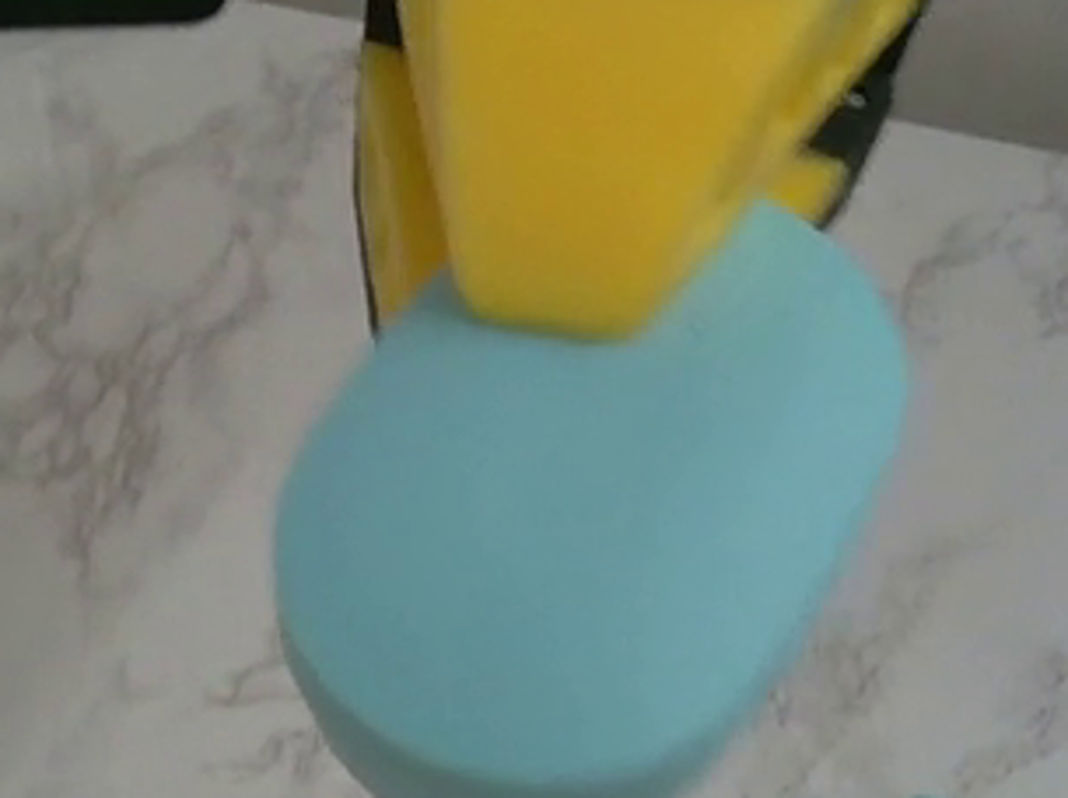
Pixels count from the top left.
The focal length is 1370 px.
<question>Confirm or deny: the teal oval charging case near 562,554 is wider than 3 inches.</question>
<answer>no</answer>
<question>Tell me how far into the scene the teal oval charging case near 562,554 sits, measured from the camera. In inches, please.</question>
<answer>3.7 inches</answer>
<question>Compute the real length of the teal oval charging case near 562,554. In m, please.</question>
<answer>0.057 metres</answer>
